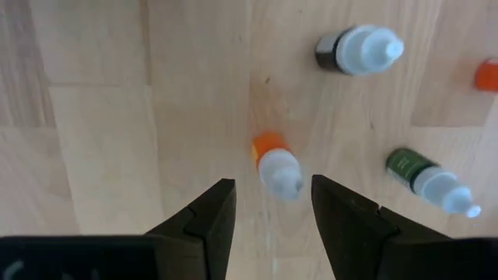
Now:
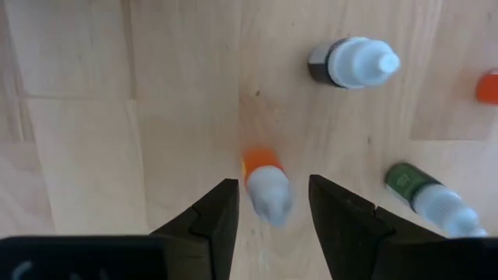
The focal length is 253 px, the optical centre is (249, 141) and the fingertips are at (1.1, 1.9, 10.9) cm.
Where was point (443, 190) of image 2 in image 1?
[441, 172]
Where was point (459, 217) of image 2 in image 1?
[456, 196]
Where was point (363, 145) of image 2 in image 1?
[366, 130]
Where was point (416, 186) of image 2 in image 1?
[416, 169]
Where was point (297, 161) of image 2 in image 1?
[305, 145]
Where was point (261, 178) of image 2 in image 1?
[272, 160]
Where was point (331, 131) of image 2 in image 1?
[336, 117]
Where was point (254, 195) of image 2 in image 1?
[267, 175]
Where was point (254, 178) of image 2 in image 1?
[266, 160]
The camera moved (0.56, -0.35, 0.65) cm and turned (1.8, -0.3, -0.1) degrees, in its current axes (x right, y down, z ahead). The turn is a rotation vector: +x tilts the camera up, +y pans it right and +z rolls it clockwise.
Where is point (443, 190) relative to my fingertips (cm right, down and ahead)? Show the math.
Same point in image 1: (441, 172)
Lens distortion: small
Corrected for the turn = (441, 172) rotated by (-1.8, 0.3, 0.1) degrees = (444, 181)
Parallax in y = 181 - 190 = -9 px, too small to triangulate
Depth ~ 11.2 cm
Right of the camera = (x - centre x) * depth / focal length = (443 - 249) * 11.2 / 253 = 8.6 cm
Down from the camera = (y - centre y) * depth / focal length = (190 - 141) * 11.2 / 253 = 2.2 cm
Offset = (right, down, depth) - fingertips = (8.6, 2.2, 11.2) - (1.1, 1.9, 10.9) = (7.5, 0.3, 0.3) cm
Between the fingers? no
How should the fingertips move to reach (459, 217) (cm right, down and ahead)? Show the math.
Same point in image 1: (456, 196)
Lens distortion: small
Corrected for the turn = (456, 196) rotated by (-1.8, 0.3, 0.1) degrees = (460, 205)
Parallax in y = 205 - 217 = -12 px
Pixels from centre = 205 - 141 = 64 px
Depth = (focal length * move down - pixels from centre * move ahead) / parallax = (253 * (-0.35) - 64 * 0.65) / (-12) = (-88.55 - 41.6) / (-12) = -130.15 / (-12) = 10.8 cm
Right of the camera = (x - centre x) * depth / focal length = (459 - 249) * 10.8 / 253 = 9.0 cm
Down from the camera = (y - centre y) * depth / focal length = (217 - 141) * 10.8 / 253 = 3.2 cm
Offset = (right, down, depth) - fingertips = (9.0, 3.2, 10.8) - (1.1, 1.9, 10.9) = (7.9, 1.3, -0.1) cm
Between the fingers? no
